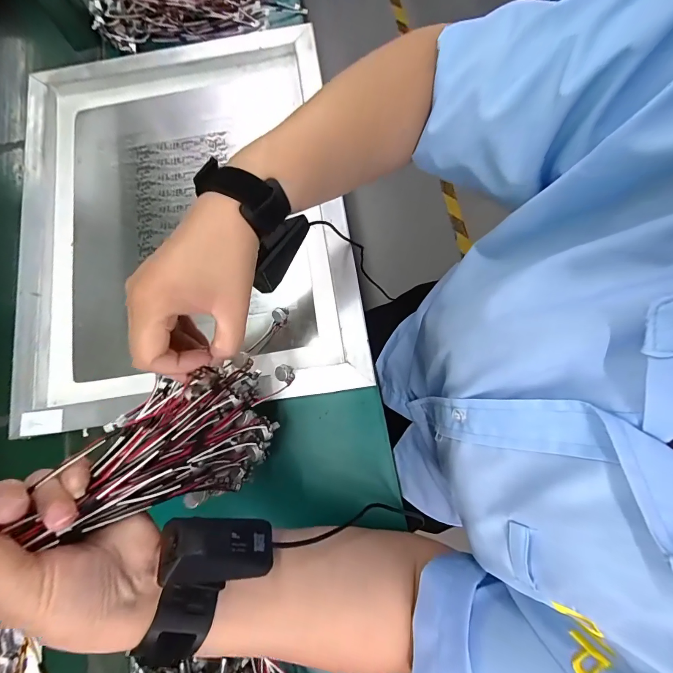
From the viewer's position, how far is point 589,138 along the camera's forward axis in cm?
19.4

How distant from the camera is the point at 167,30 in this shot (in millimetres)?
492

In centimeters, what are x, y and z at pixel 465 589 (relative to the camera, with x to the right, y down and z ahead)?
(9.4, 18.6, 24.6)

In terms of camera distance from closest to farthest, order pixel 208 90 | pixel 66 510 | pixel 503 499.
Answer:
1. pixel 66 510
2. pixel 503 499
3. pixel 208 90

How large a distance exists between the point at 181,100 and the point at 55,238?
0.263 m

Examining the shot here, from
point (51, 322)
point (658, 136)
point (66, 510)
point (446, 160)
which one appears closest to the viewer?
point (658, 136)

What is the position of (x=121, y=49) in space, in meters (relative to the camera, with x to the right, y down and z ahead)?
(-0.319, -0.423, 0.486)

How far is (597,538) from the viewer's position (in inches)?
6.84

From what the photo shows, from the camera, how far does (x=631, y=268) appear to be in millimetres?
175

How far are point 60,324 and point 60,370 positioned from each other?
58mm

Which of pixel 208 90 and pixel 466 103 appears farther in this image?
pixel 208 90

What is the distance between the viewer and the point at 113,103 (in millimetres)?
485

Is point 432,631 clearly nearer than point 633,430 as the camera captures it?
No

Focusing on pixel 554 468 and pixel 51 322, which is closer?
pixel 554 468

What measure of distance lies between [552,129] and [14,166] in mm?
668

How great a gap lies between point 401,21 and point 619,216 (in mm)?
1760

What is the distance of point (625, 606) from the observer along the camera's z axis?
16.3cm

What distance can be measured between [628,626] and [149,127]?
669mm

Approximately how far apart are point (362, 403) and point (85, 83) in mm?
602

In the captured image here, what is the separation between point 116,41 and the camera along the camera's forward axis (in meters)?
0.486

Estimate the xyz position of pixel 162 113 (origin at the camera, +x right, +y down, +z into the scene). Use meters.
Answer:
(-0.250, -0.320, 0.473)

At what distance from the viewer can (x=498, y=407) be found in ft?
0.737

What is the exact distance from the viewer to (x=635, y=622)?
160mm
